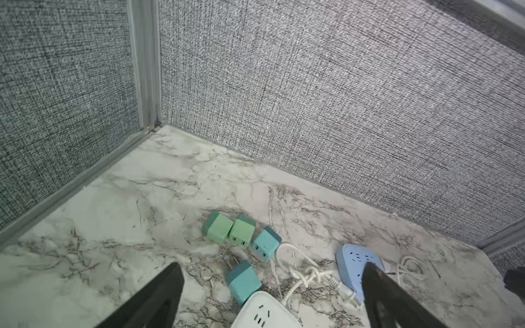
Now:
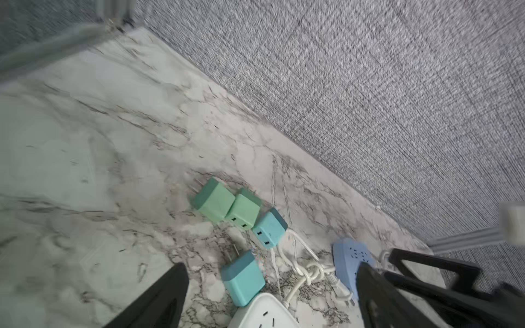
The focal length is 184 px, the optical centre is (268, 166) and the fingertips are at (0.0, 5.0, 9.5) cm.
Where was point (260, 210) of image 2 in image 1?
[256, 229]
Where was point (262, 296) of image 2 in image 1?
[257, 293]
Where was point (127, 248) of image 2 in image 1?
[159, 266]
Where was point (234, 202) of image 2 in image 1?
[232, 226]
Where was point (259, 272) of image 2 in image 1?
[256, 277]
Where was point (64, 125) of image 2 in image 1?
[122, 195]
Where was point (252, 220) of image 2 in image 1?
[249, 237]
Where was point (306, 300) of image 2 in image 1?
[309, 303]
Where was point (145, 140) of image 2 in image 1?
[169, 195]
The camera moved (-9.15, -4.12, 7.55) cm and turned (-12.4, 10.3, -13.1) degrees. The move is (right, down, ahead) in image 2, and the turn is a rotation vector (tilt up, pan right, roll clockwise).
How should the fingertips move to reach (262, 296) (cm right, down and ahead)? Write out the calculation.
Same point in image 1: (257, 293)
Lens distortion: small
With the camera's turn undone = (257, 293) rotated by (12.4, -10.3, 13.1) degrees = (204, 236)
Shift in y = 236 - 296 = -60 px
Pixels from centre = 236 - 166 = 70 px
Depth = (focal length × move down - pixels from centre × move ahead) / shift = (184 × (-4.12) - 70 × 7.55) / (-60) = (-758.08 - 528.5) / (-60) = -1286.58 / (-60) = 21.4 cm
Right of the camera ≈ -0.8 cm
Down from the camera ≈ 14.1 cm
Offset = (right, down, depth) - fingertips = (-0.8, 14.1, 21.4) - (0.0, 5.0, 9.5) = (-0.8, 9.1, 11.9) cm
Is that point where the fingertips would close? no
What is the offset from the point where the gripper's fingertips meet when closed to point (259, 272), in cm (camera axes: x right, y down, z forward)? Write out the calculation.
Same point in image 1: (256, 277)
Lens distortion: small
With the camera's turn undone = (256, 277) rotated by (12.4, -10.3, 13.1) degrees = (206, 223)
Shift in x = 206 - 259 = -53 px
Pixels from centre = 206 - 268 = -62 px
Depth = (focal length × move right - pixels from centre × move ahead) / shift = (184 × (-9.15) - (-62) × 7.55) / (-53) = (-1683.6 - (-468.1)) / (-53) = -1215.5 / (-53) = 22.9 cm
Right of the camera ≈ -1.1 cm
Down from the camera ≈ 12.3 cm
Offset = (right, down, depth) - fingertips = (-1.1, 12.3, 22.9) - (0.0, 5.0, 9.5) = (-1.1, 7.3, 13.4) cm
Is that point where the fingertips would close? no
